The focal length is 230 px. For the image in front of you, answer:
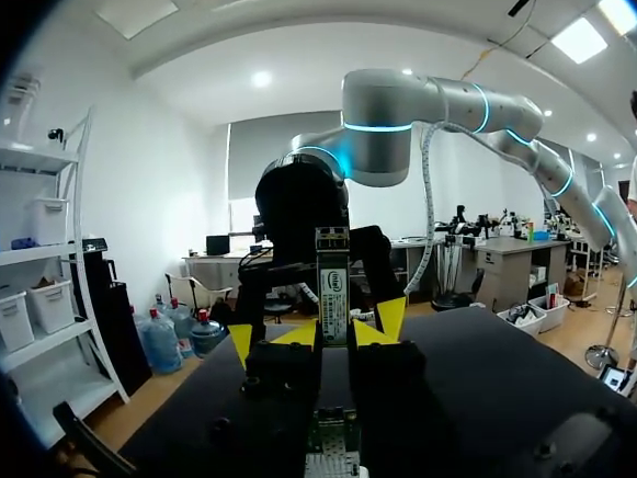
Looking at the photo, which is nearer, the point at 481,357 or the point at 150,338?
the point at 481,357

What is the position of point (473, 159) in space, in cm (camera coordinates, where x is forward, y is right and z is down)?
(252.6, 211.8, -109.9)

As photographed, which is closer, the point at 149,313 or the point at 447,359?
the point at 447,359

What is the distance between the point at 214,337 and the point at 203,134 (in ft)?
9.047

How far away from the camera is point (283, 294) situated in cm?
300.8

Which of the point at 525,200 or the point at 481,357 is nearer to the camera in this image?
the point at 481,357

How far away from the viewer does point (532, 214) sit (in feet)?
6.321

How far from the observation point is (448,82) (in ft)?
0.837

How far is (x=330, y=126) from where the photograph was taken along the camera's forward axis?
9.215 ft

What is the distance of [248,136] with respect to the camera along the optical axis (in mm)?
2933

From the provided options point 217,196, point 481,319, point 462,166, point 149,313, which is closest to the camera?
point 481,319

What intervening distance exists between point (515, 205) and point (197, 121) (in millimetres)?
4493

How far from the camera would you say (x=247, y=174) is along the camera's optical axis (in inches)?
116.90

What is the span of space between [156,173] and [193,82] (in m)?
1.024

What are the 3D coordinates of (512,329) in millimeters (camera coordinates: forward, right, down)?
(352, 432, 210)

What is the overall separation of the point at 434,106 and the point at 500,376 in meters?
0.435

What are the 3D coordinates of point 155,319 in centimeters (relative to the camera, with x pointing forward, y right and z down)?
(132.1, -122.1, 59.7)

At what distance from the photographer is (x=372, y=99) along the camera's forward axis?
0.797ft

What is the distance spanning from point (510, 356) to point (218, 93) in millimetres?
2983

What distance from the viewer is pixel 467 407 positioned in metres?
0.204

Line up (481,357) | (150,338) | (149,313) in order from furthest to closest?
(149,313) → (150,338) → (481,357)

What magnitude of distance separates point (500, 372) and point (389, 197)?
2.704 m

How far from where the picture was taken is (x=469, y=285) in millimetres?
1800
